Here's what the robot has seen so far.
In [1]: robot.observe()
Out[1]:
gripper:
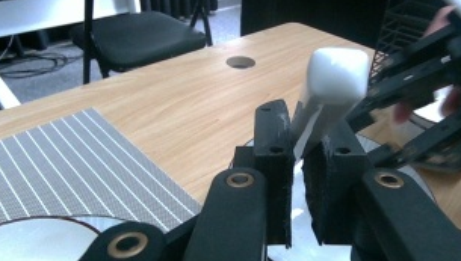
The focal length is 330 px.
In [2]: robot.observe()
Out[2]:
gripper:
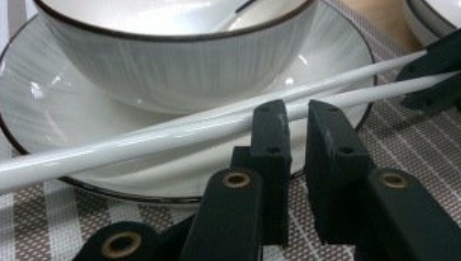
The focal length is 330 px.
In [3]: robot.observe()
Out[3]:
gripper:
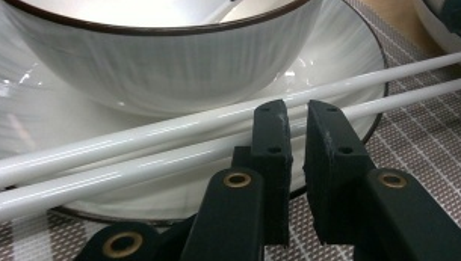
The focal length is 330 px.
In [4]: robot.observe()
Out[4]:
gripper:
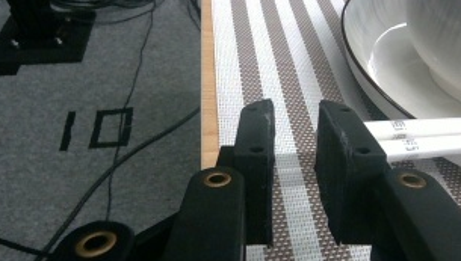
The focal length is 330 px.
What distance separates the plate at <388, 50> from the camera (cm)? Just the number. 20.3
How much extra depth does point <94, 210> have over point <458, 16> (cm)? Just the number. 71.1
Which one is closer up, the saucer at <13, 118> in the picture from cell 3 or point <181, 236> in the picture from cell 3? point <181, 236> in the picture from cell 3
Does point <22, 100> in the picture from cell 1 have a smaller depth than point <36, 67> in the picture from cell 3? no
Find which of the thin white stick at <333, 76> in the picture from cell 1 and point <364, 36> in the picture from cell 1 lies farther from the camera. point <364, 36> in the picture from cell 1
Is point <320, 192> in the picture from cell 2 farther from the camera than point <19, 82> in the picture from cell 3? no
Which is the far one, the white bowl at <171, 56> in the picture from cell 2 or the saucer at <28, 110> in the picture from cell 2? saucer
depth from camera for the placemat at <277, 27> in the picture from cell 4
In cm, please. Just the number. 22.7
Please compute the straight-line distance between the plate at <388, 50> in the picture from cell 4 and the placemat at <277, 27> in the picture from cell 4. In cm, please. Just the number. 7.7
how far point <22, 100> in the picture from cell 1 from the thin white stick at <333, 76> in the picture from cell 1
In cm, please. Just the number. 185.3
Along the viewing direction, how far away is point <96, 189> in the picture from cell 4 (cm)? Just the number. 86.8
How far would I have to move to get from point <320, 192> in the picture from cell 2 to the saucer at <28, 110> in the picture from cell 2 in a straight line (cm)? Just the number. 13.1
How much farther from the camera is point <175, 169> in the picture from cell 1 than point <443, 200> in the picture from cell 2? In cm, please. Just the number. 20.8
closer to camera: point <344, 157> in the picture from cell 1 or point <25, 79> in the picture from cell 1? point <344, 157> in the picture from cell 1
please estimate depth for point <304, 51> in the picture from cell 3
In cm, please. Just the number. 18.1
